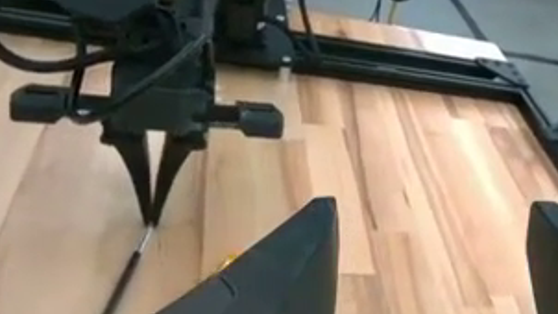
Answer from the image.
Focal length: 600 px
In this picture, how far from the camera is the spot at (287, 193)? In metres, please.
approximately 0.535 metres
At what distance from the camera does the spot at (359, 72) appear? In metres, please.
approximately 0.713 metres
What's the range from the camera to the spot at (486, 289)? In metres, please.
approximately 0.477 metres
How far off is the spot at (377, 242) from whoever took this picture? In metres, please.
approximately 0.500 metres
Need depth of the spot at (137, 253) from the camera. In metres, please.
approximately 0.455 metres
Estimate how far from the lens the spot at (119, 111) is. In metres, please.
approximately 0.397 metres
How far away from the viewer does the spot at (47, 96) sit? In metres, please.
approximately 0.427 metres
